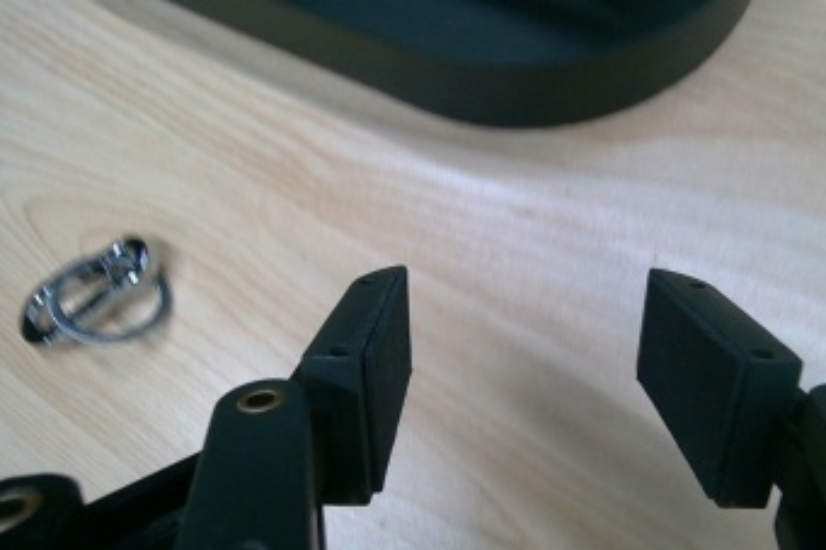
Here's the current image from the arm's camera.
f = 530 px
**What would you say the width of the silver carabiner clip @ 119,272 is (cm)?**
2.8 centimetres wide.

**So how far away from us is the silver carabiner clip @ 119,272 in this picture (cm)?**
Approximately 16.0 centimetres.

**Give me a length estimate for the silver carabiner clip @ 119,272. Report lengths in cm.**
Approximately 4.4 centimetres.

